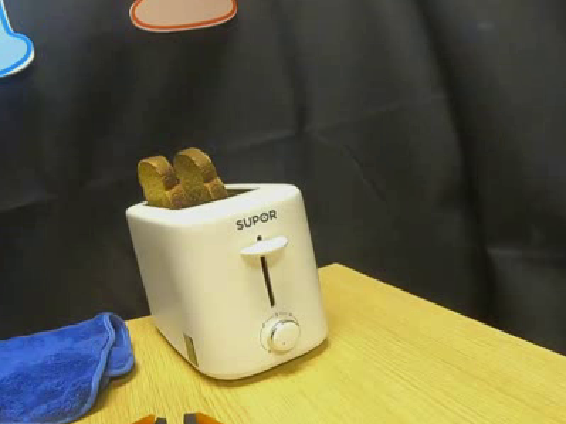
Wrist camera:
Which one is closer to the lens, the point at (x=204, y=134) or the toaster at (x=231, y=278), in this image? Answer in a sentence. Out of the point at (x=204, y=134) and the toaster at (x=231, y=278), closest to the camera is the toaster at (x=231, y=278).
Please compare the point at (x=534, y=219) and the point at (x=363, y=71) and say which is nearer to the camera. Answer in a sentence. Out of the point at (x=534, y=219) and the point at (x=363, y=71), closest to the camera is the point at (x=534, y=219).
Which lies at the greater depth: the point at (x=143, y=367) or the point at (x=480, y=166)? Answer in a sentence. Of the point at (x=143, y=367) and the point at (x=480, y=166), the one farther from the camera is the point at (x=480, y=166).
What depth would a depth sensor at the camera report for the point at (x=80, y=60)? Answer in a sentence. The point at (x=80, y=60) sits 0.500 metres from the camera.
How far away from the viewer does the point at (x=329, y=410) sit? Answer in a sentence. The camera is separated from the point at (x=329, y=410) by 0.293 metres.
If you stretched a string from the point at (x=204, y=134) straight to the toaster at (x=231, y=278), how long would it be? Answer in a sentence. The toaster at (x=231, y=278) lies at a distance from the point at (x=204, y=134) of about 0.314 metres.
